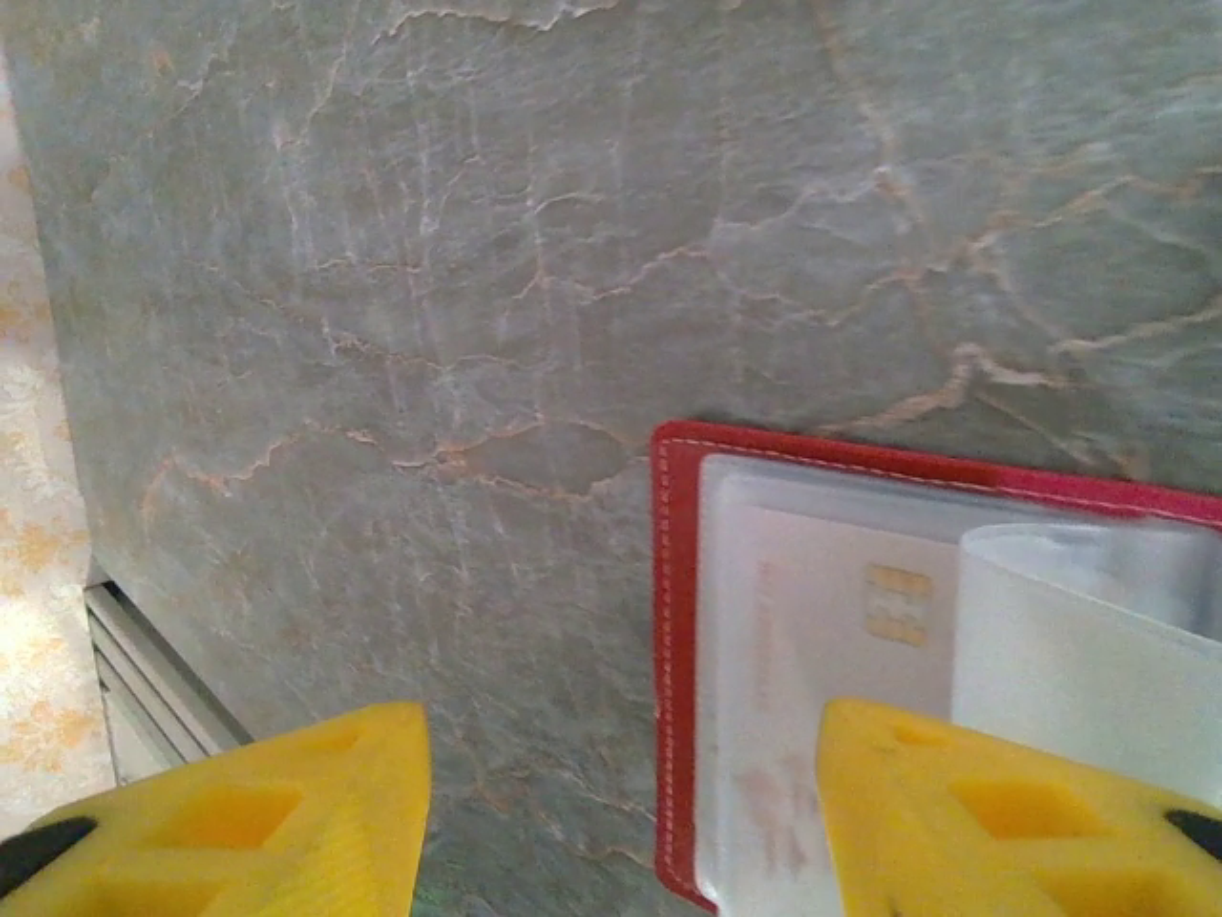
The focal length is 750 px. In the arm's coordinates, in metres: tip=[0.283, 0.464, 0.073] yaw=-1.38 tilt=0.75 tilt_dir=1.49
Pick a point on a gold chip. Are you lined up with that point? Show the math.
Gold chip: pixel (888, 602)
Going straight down, the gripper lands at: (812, 600)
Gap right in the picture ≈ 0.013 m
Gap up in the picture ≈ 0.005 m
Picture right, in the arm's axes = (cos(yaw), sin(yaw)) = (cos(-1.38), sin(-1.38)) = (0.190, -0.982)
Picture up, in the arm's axes = (-sin(yaw), cos(yaw)) = (0.982, 0.190)
Move = gap right × picture right + gap up × picture up = 0.013 × (0.190, -0.982) + 0.005 × (0.982, 0.190) = (0.007, -0.012) m
Goal = tip + move = (0.283, 0.464) + (0.007, -0.012) = (0.290, 0.452) m
Distance to move = √(0.007² + (-0.012)²) = 0.014 m
Lined up (within 0.02 m)? 0.014 < 0.02, so yes
